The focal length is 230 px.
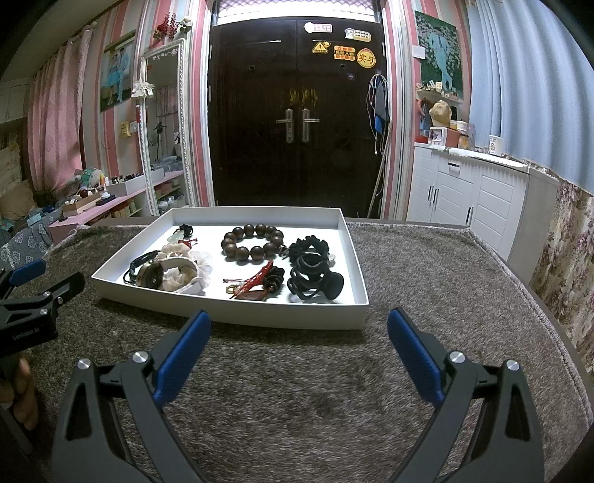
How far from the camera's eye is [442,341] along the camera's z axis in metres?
0.173

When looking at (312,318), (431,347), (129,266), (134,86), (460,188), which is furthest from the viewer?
(134,86)

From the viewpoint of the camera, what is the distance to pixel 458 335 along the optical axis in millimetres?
176

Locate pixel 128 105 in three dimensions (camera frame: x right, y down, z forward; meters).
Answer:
(-1.309, -1.072, 1.143)

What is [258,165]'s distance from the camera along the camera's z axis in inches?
68.82

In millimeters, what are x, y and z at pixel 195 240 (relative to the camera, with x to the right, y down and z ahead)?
(-167, -6, 343)

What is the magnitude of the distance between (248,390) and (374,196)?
1890 millimetres

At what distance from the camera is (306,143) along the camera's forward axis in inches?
65.44

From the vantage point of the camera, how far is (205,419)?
0.383 feet

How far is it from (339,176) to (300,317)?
173.8 centimetres

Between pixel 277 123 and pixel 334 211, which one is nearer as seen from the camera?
pixel 334 211

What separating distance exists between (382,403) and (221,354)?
0.450ft

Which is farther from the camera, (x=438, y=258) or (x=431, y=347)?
(x=438, y=258)

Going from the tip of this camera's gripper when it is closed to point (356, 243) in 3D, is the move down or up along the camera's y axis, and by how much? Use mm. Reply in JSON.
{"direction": "up", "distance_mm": 39}

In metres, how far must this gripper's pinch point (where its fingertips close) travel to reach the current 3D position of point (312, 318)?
0.067

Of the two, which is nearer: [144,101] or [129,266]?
[129,266]

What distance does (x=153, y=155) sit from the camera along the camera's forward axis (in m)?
1.456

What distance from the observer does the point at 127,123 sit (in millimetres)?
1200

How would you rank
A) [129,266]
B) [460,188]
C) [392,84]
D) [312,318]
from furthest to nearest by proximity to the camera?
[392,84]
[460,188]
[129,266]
[312,318]

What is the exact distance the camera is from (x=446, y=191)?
103.1 cm

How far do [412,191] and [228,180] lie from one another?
1458 millimetres

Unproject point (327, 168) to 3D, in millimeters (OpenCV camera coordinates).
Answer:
(234, -613, 1749)

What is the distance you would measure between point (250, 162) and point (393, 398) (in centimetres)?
184.6

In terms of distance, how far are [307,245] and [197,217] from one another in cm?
22.9

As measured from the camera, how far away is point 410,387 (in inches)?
5.40

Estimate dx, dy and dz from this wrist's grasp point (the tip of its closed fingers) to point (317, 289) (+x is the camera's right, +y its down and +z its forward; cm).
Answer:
(1.8, 1.0, 10.1)

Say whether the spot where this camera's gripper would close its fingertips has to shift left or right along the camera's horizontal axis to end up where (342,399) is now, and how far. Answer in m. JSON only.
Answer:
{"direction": "right", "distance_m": 0.032}
